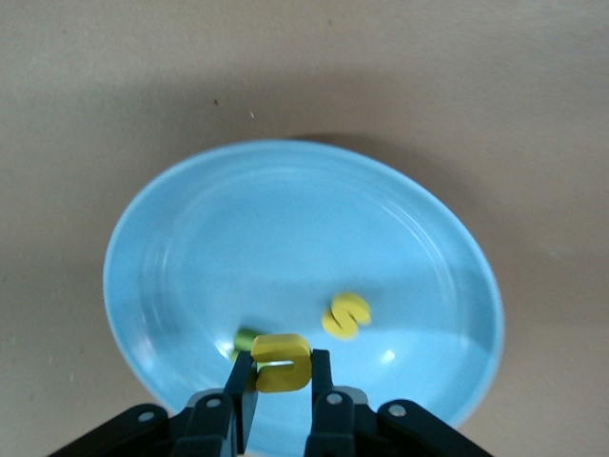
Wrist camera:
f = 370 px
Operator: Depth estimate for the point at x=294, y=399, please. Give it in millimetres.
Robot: 229
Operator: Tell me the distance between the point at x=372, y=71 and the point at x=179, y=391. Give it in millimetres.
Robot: 205
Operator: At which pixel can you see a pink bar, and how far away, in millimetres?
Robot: Pink bar not visible
